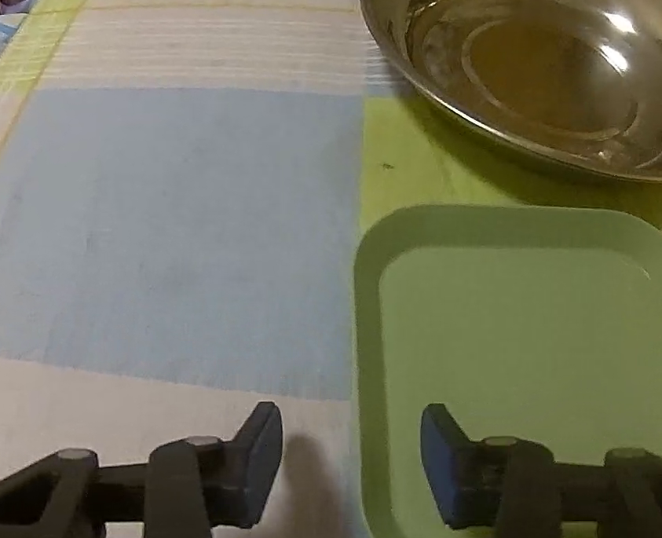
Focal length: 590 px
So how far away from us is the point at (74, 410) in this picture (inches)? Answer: around 7.3 inches
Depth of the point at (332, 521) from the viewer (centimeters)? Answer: around 16.9 centimeters
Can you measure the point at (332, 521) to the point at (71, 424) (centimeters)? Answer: around 9.4 centimeters
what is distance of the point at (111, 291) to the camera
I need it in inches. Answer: around 8.3 inches
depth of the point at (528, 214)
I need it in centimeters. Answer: around 22.0 centimeters
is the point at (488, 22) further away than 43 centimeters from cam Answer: nope
